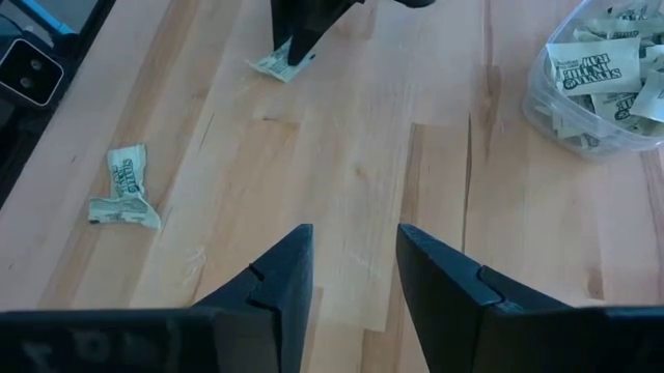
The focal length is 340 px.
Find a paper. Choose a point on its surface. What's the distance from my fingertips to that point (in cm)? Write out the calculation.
Where the fingertips would meet: at (362, 242), depth: about 10.9 cm
Paper: at (273, 65), depth: about 29.8 cm
Ahead = object depth - fingertip depth = 29.8 - 10.9 = 18.9 cm
Right of the fingertips: about -6.0 cm
Down from the fingertips: about -12.4 cm
Total distance = sqrt(ahead^2 + right^2 + down^2) = sqrt(18.9^2 + (-6.0)^2 + (-12.4)^2) = 23.4 cm
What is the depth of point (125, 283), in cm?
24.1
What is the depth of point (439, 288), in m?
0.077
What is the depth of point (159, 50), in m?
0.320
